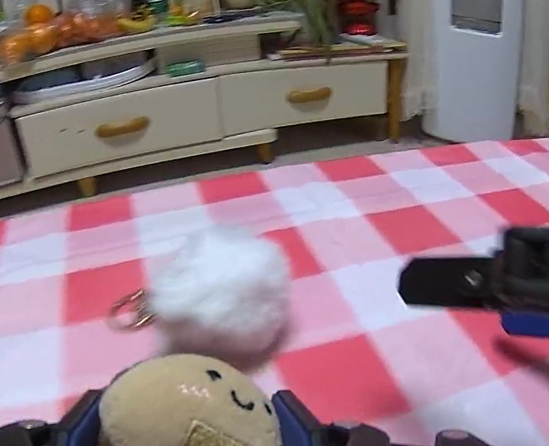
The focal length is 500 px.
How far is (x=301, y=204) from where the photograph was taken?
36.5cm

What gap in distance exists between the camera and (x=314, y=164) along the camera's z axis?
16.66 inches

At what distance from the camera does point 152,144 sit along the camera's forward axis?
1273 millimetres

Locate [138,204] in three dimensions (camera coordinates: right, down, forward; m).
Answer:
(-0.104, -0.015, 0.372)

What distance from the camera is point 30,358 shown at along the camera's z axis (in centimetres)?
23.0

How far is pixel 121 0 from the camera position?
3.898ft

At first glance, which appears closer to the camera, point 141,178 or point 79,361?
point 79,361

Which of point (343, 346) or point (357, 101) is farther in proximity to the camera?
point (357, 101)

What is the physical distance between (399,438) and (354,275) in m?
0.12

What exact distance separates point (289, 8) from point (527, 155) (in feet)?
3.55

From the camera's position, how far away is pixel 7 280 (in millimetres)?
292

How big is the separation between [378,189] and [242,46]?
1027 mm

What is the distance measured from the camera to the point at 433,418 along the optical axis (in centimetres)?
20.0

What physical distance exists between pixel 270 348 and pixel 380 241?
119 mm

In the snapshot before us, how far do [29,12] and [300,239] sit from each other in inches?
44.40

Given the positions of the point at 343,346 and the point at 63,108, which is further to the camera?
the point at 63,108

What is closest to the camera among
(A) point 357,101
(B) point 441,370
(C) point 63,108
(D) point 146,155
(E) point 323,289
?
(B) point 441,370

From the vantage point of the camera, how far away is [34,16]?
3.531 feet

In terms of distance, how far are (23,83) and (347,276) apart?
45.83 inches

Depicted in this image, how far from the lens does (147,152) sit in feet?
4.19

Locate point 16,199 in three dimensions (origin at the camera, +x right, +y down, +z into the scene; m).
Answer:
(-0.725, -0.082, 1.272)

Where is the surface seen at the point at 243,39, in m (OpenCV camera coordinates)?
(-0.071, -0.495, 1.268)

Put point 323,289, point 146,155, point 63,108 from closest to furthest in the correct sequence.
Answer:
point 323,289 < point 63,108 < point 146,155
